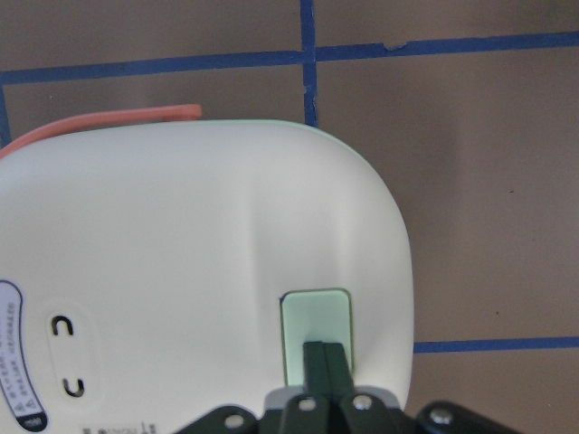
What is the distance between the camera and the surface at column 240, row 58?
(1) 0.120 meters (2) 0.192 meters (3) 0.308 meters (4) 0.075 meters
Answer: 3
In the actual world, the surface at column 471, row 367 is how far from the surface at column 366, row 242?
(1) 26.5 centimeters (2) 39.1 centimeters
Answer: 1
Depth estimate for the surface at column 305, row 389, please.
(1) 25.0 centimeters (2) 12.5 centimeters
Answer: 2
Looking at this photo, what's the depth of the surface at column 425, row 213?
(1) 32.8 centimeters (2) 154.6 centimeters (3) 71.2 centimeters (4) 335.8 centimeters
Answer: 1
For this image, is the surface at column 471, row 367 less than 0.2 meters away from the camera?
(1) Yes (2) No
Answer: 2
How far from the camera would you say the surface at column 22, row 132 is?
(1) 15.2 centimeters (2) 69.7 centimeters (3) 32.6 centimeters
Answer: 3
